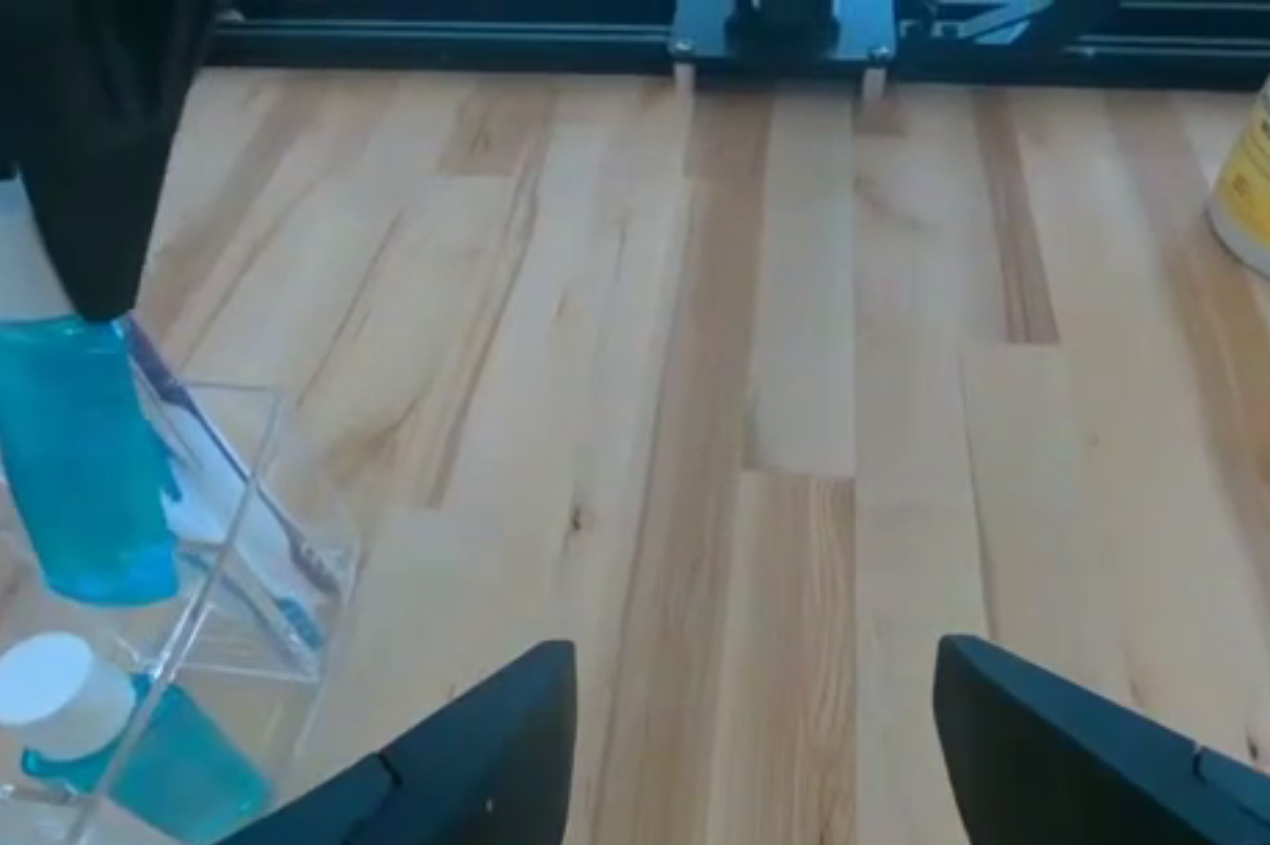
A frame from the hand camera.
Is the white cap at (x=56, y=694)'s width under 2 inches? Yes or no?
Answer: Yes
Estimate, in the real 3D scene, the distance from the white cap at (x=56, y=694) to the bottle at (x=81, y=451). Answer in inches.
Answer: 2.1 inches
